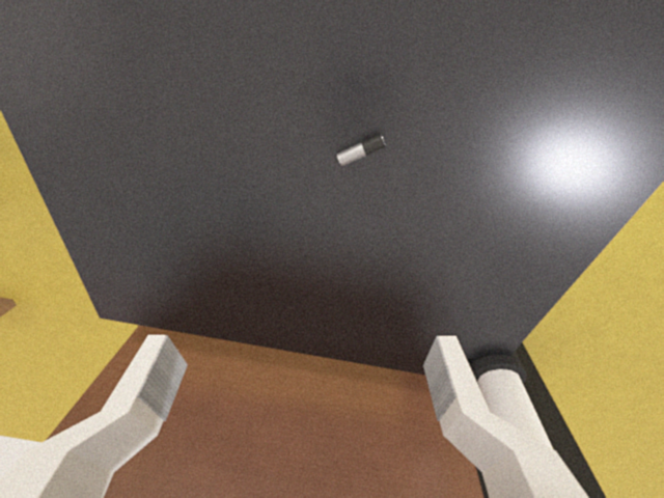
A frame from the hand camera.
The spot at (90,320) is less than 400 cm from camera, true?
yes
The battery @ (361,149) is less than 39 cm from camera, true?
yes
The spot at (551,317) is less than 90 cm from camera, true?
no
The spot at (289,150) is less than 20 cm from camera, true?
no
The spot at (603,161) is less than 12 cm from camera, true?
no
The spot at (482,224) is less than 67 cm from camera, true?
yes
